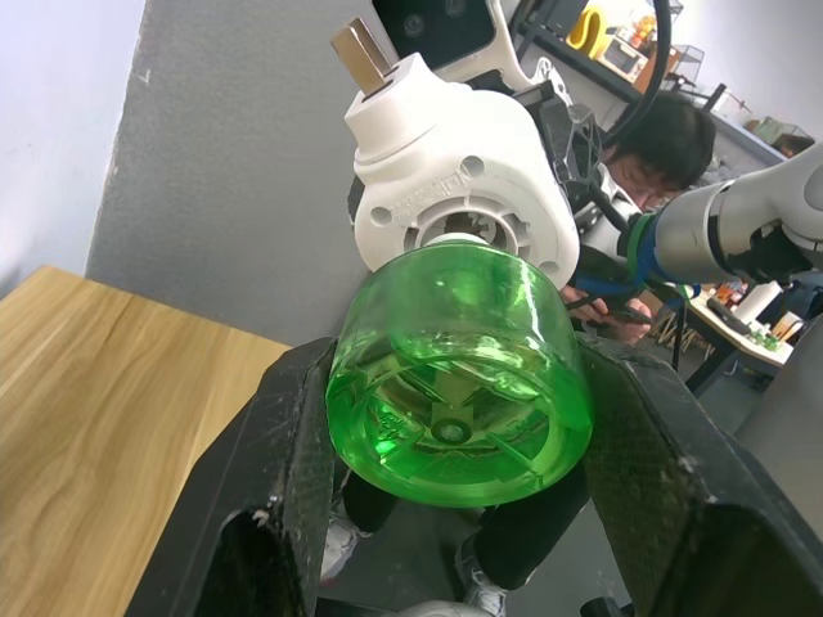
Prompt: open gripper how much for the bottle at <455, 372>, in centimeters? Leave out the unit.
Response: 4.1

